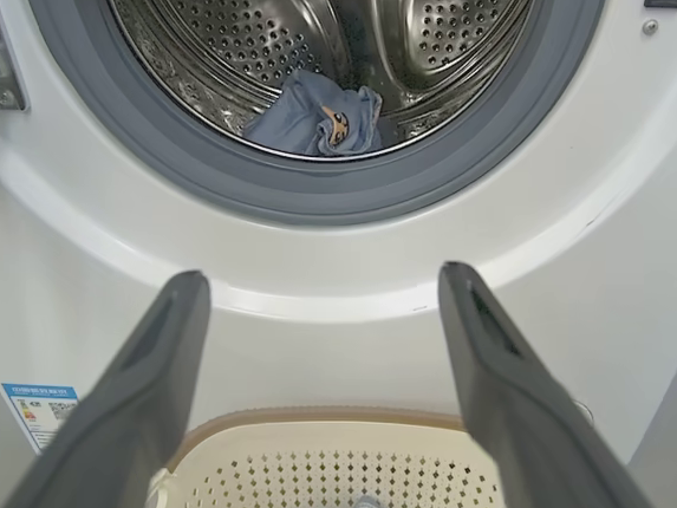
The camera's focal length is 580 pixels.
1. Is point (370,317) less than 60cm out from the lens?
yep
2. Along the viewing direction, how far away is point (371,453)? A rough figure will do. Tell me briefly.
Its depth is about 50cm.
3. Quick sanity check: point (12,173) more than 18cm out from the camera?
yep
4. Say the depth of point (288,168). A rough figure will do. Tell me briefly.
That's 42cm.
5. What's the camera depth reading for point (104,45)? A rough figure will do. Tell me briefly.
Roughly 33cm from the viewpoint.
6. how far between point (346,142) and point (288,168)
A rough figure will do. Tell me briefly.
Roughly 7cm in a straight line.
